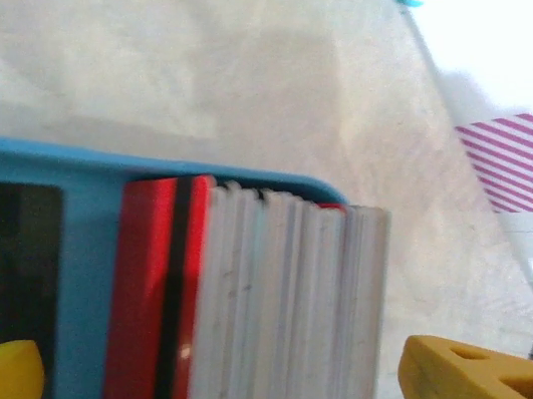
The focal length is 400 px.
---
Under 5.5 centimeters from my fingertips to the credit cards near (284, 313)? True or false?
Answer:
True.
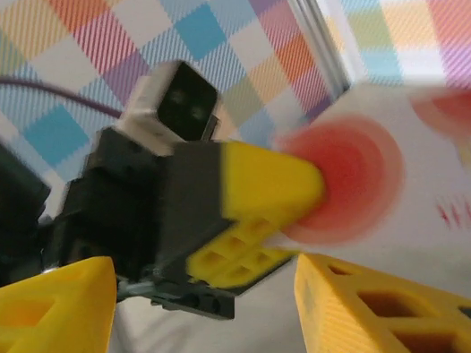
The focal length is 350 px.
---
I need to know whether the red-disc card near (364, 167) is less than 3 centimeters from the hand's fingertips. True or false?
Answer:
False.
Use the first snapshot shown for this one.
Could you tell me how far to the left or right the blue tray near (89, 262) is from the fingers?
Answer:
4.3 centimeters to the left or so.
